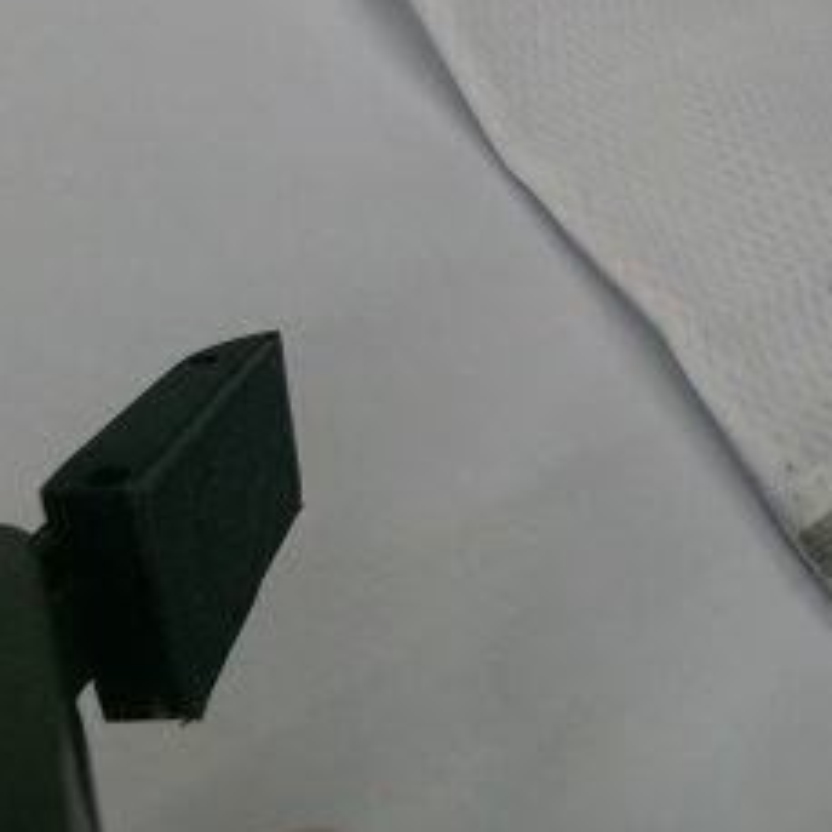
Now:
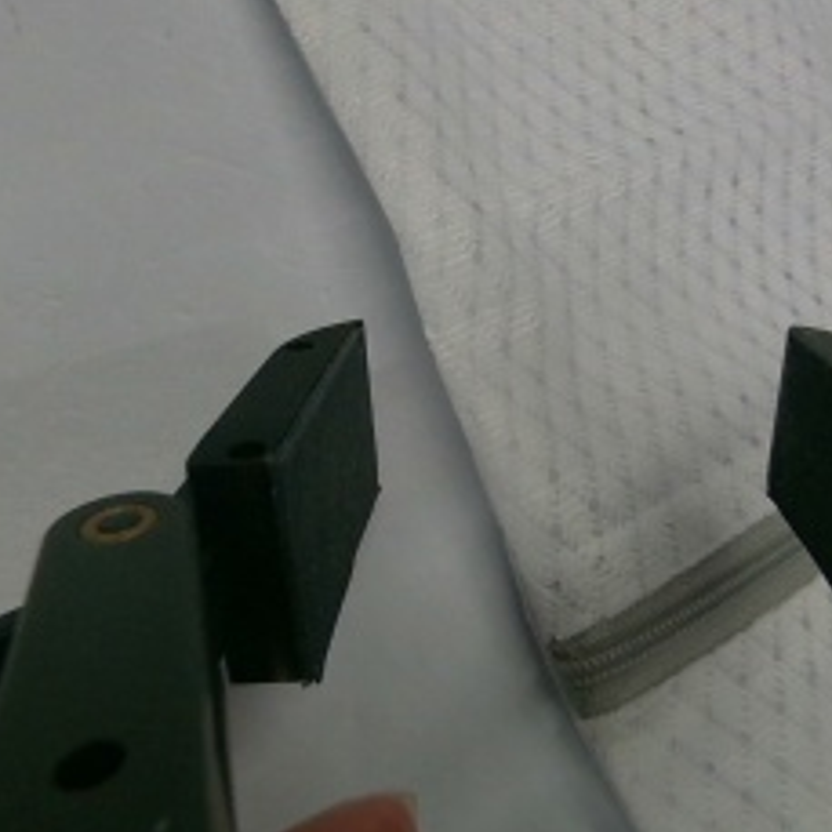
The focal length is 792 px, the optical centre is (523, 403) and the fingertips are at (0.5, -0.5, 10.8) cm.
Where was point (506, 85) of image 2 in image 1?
[695, 250]
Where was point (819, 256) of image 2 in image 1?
out of view
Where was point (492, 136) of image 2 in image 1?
[696, 276]
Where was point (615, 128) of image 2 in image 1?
[764, 264]
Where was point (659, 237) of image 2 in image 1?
[806, 317]
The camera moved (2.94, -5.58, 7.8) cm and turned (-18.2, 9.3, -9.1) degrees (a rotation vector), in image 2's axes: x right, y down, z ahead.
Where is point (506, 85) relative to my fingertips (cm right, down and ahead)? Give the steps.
Match in image 1: (695, 250)
Lens distortion: small
With the camera's turn undone = (695, 250) rotated by (18.2, -9.3, 9.1) degrees = (620, -6)
Parallax in x = 620 - 506 = 114 px
Pixels from centre = 620 - 523 = 97 px
Depth = (focal length · move right - pixels from centre · move ahead) / parallax = (792 · 2.94 - 97 · 7.8) / 114 = (2328.48 - 756.6) / 114 = 1571.88 / 114 = 13.8 cm
Right of the camera = (x - centre x) · depth / focal length = (506 - 523) · 13.8 / 792 = -0.3 cm
Down from the camera = (y - centre y) · depth / focal length = (85 - 403) · 13.8 / 792 = -5.5 cm
Offset = (right, down, depth) - fingertips = (-0.3, -5.5, 13.8) - (0.5, -0.5, 10.8) = (-0.8, -5.0, 3.0) cm
Between the fingers? no
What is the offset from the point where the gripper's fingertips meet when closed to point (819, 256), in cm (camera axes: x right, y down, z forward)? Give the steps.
Match in image 1: out of view, so can't triangulate
Depth ≈ 15.4 cm
Right of the camera = (x - centre x) · depth / focal length = (819 - 523) · 15.4 / 792 = 5.8 cm
Down from the camera = (y - centre y) · depth / focal length = (256 - 403) · 15.4 / 792 = -2.9 cm
Offset = (right, down, depth) - fingertips = (5.8, -2.9, 15.4) - (0.5, -0.5, 10.8) = (5.3, -2.4, 4.6) cm
Between the fingers? no
